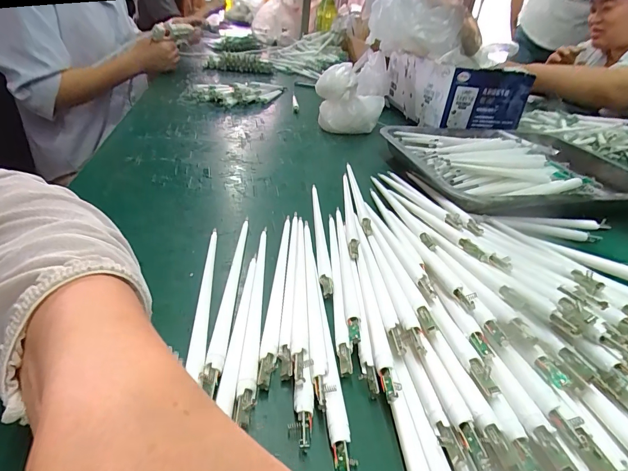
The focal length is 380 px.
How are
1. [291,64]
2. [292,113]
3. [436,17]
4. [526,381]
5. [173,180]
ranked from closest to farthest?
[526,381] < [173,180] < [436,17] < [292,113] < [291,64]

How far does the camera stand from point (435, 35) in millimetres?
668

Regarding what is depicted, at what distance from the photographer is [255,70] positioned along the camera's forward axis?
3.646 ft

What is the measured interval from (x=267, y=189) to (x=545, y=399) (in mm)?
345

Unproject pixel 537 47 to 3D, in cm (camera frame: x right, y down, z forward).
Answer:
(138.2, -116.0, 233.5)

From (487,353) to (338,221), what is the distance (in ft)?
0.704

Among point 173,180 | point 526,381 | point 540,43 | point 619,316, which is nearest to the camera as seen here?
point 526,381

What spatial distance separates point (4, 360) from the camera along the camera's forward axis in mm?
146

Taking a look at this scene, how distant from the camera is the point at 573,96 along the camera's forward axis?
1035mm

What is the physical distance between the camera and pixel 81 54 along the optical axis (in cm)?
93.7

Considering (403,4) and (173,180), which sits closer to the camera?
(173,180)

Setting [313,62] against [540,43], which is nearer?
[313,62]

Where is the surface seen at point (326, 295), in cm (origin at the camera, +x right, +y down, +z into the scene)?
(1.0, 4.8, 30.2)

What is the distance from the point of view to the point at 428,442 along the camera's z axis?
8.10 inches

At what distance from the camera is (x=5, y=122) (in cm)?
94.0

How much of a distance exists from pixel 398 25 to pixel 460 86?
0.569ft

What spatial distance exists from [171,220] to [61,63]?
2.161ft

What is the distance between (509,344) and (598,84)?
3.580 feet

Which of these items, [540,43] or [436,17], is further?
[540,43]

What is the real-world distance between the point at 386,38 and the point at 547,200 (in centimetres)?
52.7

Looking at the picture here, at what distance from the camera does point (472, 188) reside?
1.575ft

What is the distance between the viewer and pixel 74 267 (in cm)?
15.4

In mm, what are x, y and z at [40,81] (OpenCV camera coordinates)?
(-555, -313, 767)
